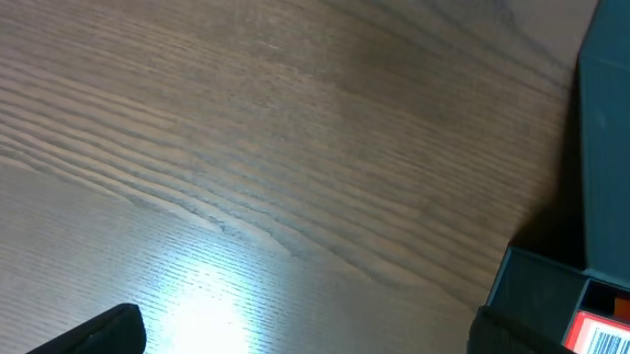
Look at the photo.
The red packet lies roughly 25.3 cm from the fingertips.
